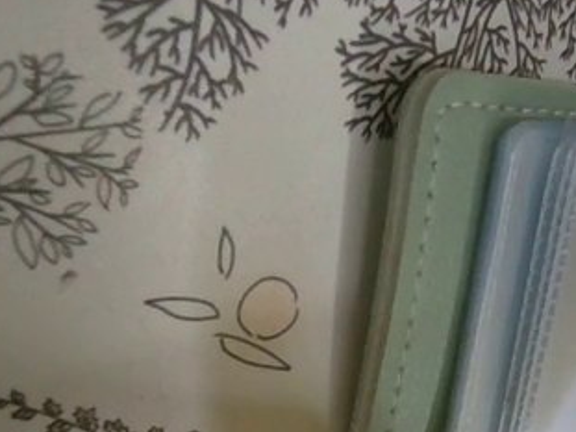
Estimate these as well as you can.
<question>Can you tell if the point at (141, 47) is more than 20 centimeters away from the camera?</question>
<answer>no</answer>
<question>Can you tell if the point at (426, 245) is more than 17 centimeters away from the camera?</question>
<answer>no</answer>
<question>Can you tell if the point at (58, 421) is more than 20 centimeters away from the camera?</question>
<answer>no</answer>
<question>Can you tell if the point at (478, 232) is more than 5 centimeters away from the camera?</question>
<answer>yes</answer>
